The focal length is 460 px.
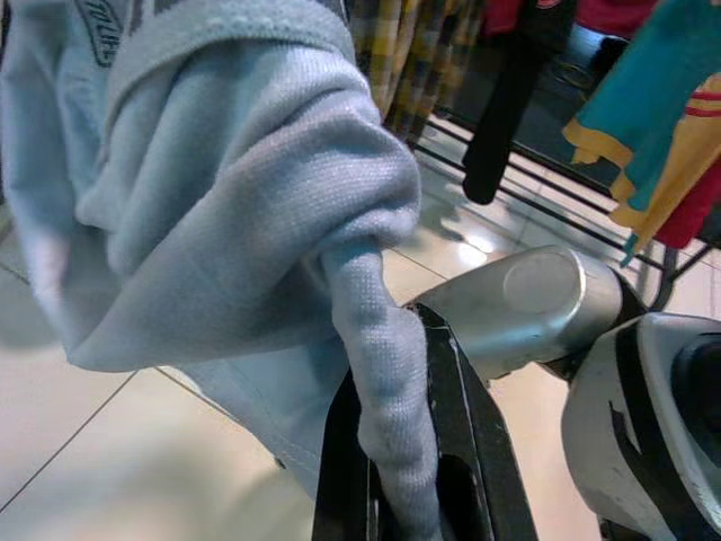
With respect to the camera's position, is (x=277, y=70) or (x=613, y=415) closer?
(x=277, y=70)

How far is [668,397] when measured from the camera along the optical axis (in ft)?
0.664

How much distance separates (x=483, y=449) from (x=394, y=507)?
0.051 feet

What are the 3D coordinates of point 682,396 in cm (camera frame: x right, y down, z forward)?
(14.0, 5.6, 19.9)

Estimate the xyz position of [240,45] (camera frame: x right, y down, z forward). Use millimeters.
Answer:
(-22, -40, 81)

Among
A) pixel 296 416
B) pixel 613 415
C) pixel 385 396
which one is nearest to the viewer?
pixel 385 396

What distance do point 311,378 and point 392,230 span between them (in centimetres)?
5.1

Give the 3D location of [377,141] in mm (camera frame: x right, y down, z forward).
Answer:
(2, -19, 69)

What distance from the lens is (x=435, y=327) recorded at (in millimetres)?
89

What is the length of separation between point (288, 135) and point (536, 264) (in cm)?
28.1

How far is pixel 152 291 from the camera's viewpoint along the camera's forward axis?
7.9cm

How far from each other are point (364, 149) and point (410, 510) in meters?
0.052

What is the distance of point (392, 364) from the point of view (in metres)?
0.064

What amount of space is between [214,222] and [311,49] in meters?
0.033

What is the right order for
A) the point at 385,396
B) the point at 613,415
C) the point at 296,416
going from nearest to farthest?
the point at 385,396, the point at 296,416, the point at 613,415

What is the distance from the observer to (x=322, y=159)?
7.1 cm

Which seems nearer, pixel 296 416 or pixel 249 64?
pixel 249 64

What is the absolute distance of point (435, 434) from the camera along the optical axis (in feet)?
0.222

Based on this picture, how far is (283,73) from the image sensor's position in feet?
0.254

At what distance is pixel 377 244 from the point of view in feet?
0.231

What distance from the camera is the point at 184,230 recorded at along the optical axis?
76 millimetres

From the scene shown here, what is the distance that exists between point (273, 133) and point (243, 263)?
23 millimetres

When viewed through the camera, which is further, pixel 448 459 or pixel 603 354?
pixel 603 354
